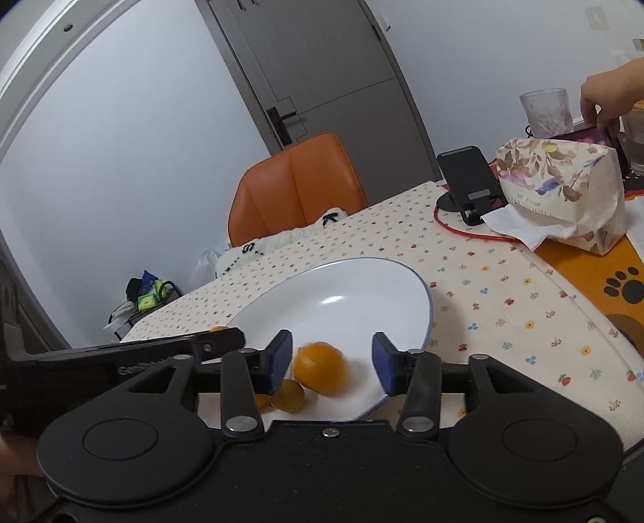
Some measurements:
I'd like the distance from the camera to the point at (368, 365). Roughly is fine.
21 cm

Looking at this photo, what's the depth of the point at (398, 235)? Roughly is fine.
39 cm

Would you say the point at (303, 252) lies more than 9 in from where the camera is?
Yes

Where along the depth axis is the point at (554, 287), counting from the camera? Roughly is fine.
19 cm

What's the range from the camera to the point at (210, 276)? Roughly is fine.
162 cm

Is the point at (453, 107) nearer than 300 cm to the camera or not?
Yes

